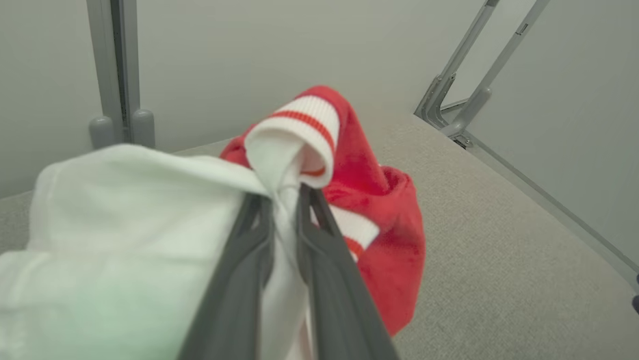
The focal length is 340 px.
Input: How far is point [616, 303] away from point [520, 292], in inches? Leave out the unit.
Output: 5.6
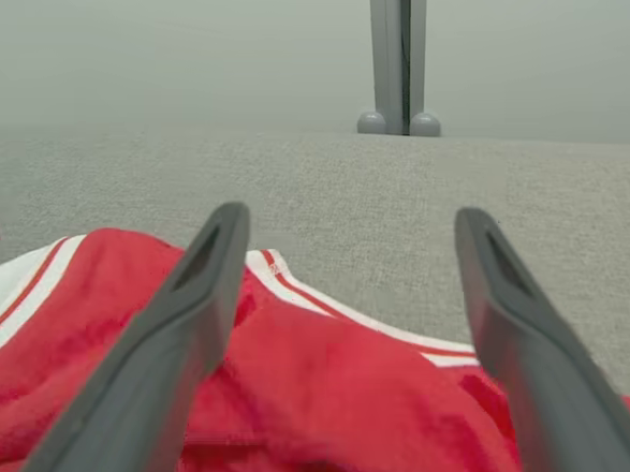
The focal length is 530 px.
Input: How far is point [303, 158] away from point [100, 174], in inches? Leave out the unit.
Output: 5.6
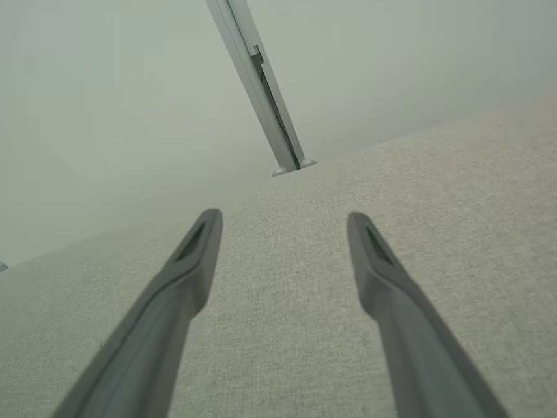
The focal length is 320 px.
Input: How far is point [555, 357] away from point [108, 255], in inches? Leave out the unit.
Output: 17.7
